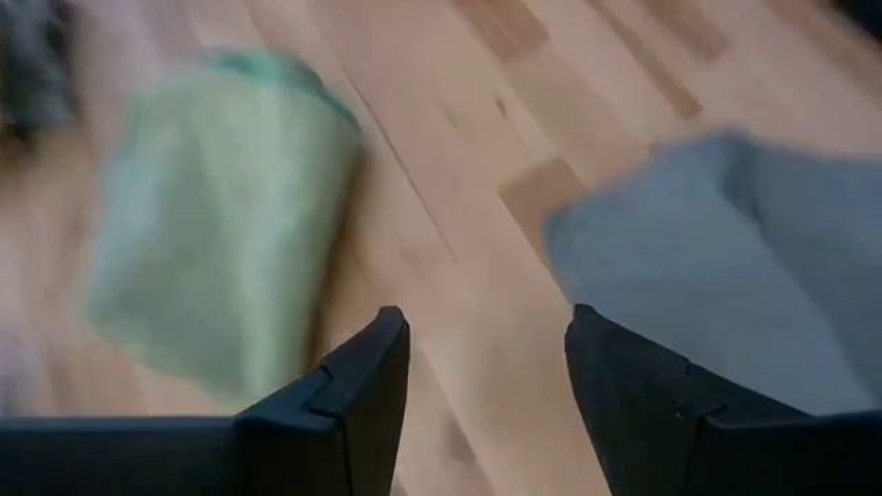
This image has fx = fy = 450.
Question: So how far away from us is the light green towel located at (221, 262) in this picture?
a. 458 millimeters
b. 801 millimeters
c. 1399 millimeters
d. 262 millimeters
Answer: d

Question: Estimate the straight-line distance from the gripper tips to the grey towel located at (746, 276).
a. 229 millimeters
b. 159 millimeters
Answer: b

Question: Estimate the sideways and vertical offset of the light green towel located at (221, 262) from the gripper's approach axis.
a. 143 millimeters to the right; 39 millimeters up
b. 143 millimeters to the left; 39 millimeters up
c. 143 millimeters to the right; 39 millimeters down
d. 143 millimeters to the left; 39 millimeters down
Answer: d

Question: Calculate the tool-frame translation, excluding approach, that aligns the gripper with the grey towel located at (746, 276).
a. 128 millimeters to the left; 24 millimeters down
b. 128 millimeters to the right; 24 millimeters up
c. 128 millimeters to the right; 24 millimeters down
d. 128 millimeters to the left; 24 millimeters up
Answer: c

